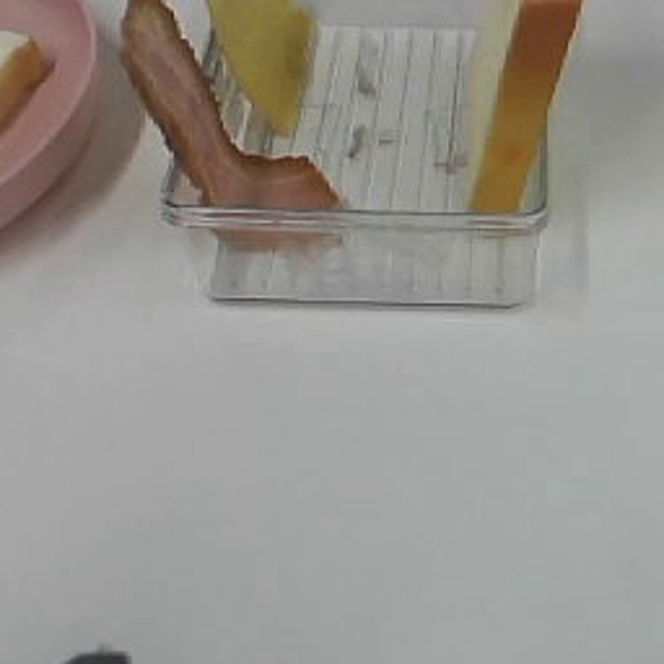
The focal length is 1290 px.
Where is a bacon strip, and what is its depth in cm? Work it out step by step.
Pixel: (169, 79)
Edge pixels: (122, 31), (284, 210)
Apparent size = sqrt((284 - 122)^2 + (210 - 31)^2) = 241 px
Actual size: about 7.9 cm
Depth = focal length * actual size / apparent size = 1290 * 7.9 / 241 = 42.3 cm
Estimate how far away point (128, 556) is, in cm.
40.6
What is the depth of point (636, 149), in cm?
53.1
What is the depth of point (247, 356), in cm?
45.9
